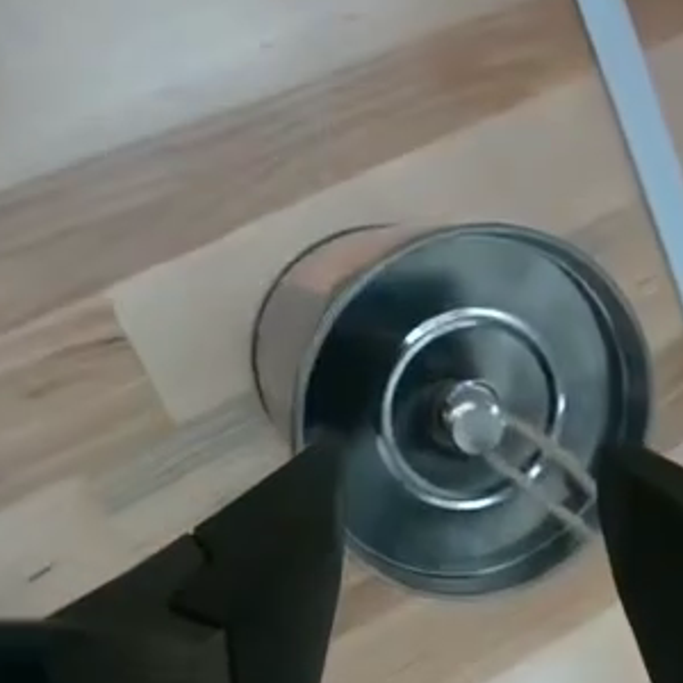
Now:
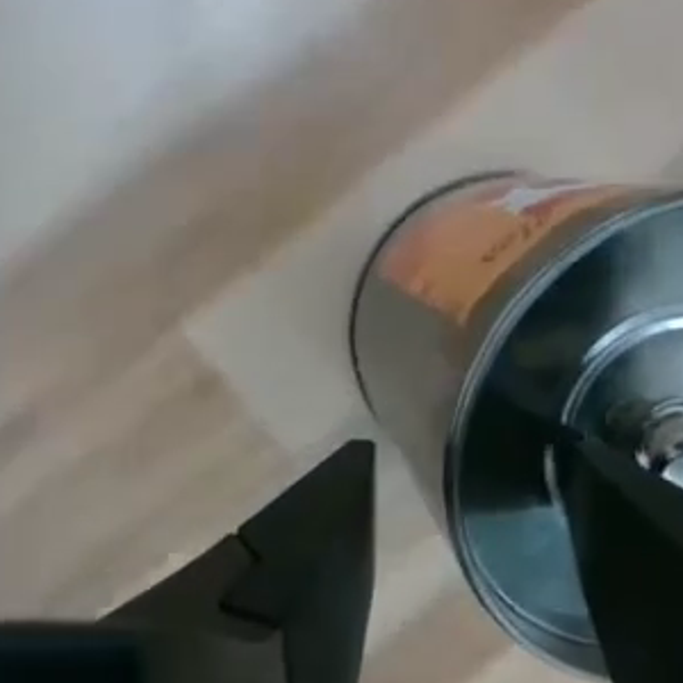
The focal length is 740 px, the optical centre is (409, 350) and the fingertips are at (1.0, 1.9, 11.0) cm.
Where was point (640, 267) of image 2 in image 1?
[458, 275]
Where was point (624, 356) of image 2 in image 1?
[440, 339]
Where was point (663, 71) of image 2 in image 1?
[538, 181]
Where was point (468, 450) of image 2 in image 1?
[312, 381]
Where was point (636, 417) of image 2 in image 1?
[445, 388]
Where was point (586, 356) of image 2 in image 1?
[411, 333]
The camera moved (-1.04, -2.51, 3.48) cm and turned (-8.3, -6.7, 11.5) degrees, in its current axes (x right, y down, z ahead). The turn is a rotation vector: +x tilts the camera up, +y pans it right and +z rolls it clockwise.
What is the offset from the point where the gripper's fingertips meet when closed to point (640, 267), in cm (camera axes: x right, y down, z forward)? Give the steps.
In image 1: (458, 275)
Lens distortion: small
Corrected for the turn = (458, 275) rotated by (8.3, 6.7, -11.5) degrees = (520, 145)
Parallax in y = 145 - 267 = -122 px
Pixels from centre = 145 - 350 = -205 px
Depth = (focal length * move down - pixels from centre * move ahead) / parallax = (740 * (-2.51) - (-205) * 3.48) / (-122) = (-1857.4 - (-713.4)) / (-122) = -1144 / (-122) = 9.4 cm
Right of the camera = (x - centre x) * depth / focal length = (640 - 409) * 9.4 / 740 = 2.9 cm
Down from the camera = (y - centre y) * depth / focal length = (267 - 350) * 9.4 / 740 = -1.1 cm
Offset = (right, down, depth) - fingertips = (2.9, -1.1, 9.4) - (1.0, 1.9, 11.0) = (1.9, -3.0, -1.6) cm
Is that point where the fingertips would close? no
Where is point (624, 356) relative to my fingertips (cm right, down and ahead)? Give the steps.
In image 1: (440, 339)
Lens distortion: small
Corrected for the turn = (440, 339) rotated by (8.3, 6.7, -11.5) degrees = (514, 216)
Parallax in y = 216 - 356 = -140 px
Pixels from centre = 216 - 350 = -134 px
Depth = (focal length * move down - pixels from centre * move ahead) / parallax = (740 * (-2.51) - (-134) * 3.48) / (-140) = (-1857.4 - (-466.32)) / (-140) = -1391.08 / (-140) = 9.9 cm
Right of the camera = (x - centre x) * depth / focal length = (624 - 409) * 9.9 / 740 = 2.9 cm
Down from the camera = (y - centre y) * depth / focal length = (356 - 350) * 9.9 / 740 = 0.1 cm
Offset = (right, down, depth) - fingertips = (2.9, 0.1, 9.9) - (1.0, 1.9, 11.0) = (1.9, -1.8, -1.1) cm
Is that point where the fingertips would close? no
